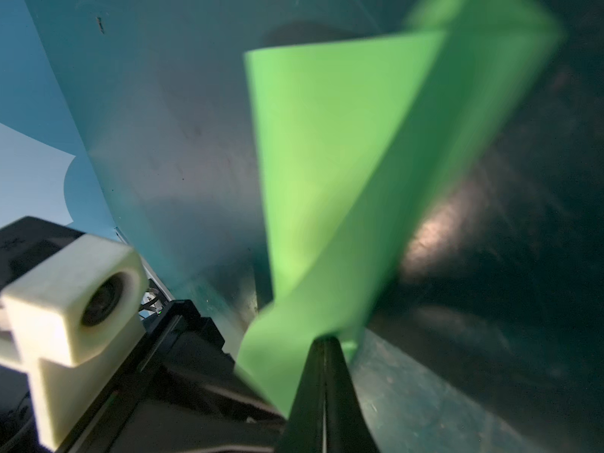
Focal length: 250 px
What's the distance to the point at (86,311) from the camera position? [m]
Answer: 0.10 m
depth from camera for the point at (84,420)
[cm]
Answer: 12 cm
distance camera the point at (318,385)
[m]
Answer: 0.07 m
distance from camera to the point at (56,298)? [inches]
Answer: 3 in
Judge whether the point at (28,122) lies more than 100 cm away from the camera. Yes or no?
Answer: no
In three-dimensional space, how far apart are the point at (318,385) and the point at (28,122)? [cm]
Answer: 65 cm
